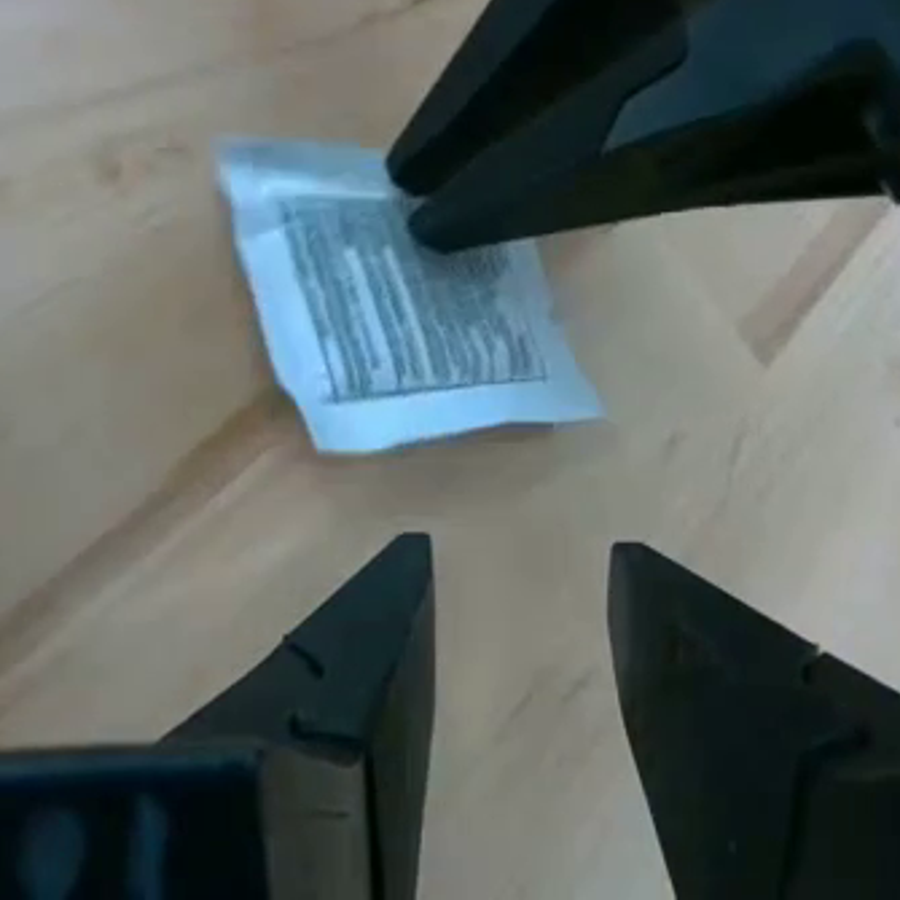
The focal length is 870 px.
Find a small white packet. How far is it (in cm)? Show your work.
Pixel: (420, 350)
Edges: (374, 155), (446, 433)
Span in pixels = √((446 - 374)² + (433 - 155)²) = 287 px
Physical span ≈ 4.8 cm
Depth = focal length × physical span / span in pixels = 870 × 4.8 / 287 = 14.6 cm
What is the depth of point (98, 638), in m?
0.106
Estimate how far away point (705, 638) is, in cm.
7.8
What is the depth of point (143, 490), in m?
0.113
